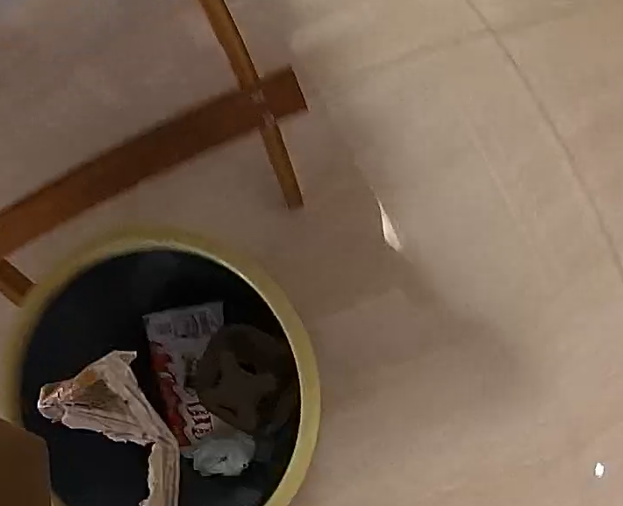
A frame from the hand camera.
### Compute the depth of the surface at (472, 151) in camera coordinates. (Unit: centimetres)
59.7 cm

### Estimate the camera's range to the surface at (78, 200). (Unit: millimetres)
465 mm

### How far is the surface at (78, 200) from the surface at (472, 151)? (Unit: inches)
16.7 in

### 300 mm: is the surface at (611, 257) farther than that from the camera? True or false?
true

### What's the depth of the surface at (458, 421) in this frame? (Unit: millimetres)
538 mm

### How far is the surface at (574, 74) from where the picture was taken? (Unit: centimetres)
61.2 cm

